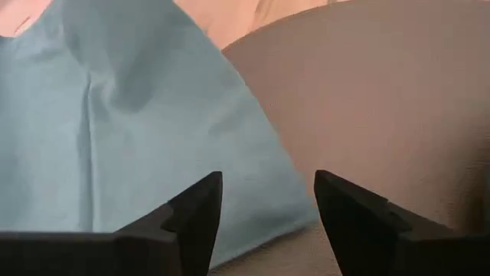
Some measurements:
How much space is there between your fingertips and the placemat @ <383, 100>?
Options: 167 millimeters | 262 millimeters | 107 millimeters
107 millimeters
